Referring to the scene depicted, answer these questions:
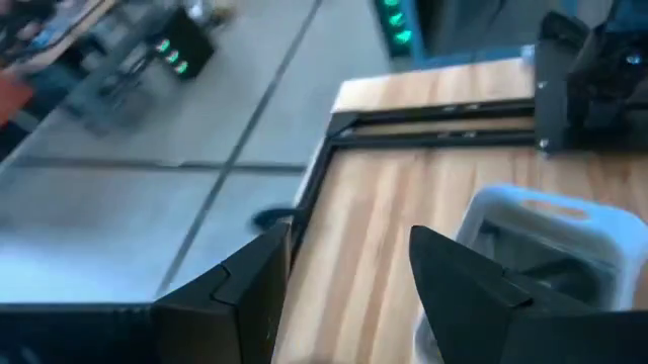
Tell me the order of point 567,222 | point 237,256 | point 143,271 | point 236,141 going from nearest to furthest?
point 237,256
point 567,222
point 143,271
point 236,141

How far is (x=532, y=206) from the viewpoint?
0.345 metres

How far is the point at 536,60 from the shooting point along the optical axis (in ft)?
1.530

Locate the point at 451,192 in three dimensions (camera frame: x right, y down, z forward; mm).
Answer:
(178, 10, 469)

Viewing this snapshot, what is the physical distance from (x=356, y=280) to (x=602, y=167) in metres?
0.342

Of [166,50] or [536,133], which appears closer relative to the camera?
[536,133]

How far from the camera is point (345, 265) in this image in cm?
47.6

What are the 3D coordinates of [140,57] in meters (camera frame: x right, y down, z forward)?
(-1.445, -0.997, 2.519)

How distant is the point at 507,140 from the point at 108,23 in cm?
286.7

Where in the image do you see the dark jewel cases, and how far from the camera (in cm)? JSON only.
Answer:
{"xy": [527, 265], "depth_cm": 34.7}

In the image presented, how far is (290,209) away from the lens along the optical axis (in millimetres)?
530

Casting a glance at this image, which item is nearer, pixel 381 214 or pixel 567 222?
pixel 567 222

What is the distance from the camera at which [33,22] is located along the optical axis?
76.85 inches

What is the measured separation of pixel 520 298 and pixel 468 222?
319mm

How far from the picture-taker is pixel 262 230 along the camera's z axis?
0.545m

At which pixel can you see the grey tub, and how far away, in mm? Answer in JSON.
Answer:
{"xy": [548, 214], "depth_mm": 341}

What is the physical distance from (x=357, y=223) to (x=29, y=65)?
2368 millimetres

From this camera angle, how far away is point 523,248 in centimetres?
35.6

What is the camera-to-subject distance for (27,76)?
1.977 metres
